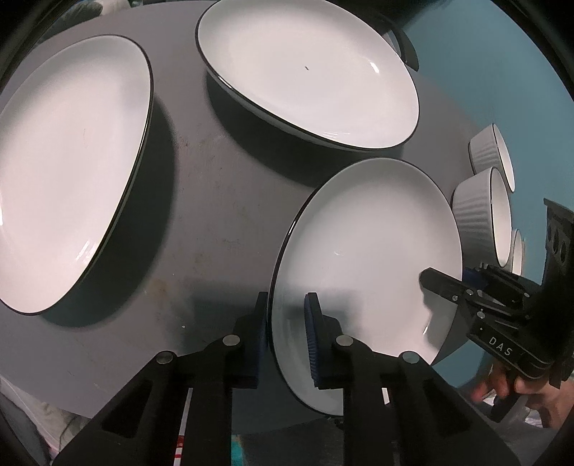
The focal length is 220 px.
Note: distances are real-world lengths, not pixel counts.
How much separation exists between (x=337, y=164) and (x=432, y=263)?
10.3cm

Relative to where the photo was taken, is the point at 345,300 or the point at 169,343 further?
the point at 345,300

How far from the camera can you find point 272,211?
118 mm

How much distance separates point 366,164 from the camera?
0.340 ft

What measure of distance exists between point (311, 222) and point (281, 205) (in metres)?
0.02

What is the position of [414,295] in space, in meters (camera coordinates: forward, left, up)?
(0.144, -0.097, -0.041)

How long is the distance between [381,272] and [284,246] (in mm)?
69

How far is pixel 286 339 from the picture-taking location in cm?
10.7

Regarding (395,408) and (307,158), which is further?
(307,158)

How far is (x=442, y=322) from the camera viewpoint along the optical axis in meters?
0.14

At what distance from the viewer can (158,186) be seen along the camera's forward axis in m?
0.10

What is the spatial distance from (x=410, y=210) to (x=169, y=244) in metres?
0.15

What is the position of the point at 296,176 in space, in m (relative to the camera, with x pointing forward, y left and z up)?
(0.123, -0.006, 0.037)

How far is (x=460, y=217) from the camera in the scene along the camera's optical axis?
6.85 inches

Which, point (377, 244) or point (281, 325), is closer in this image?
point (281, 325)

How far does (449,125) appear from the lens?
187mm

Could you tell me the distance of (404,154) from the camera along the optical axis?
15.2 cm

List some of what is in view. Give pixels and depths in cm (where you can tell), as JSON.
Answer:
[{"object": "teal wall", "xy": [484, 72]}, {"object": "grey table", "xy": [215, 201], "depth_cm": 10.8}]
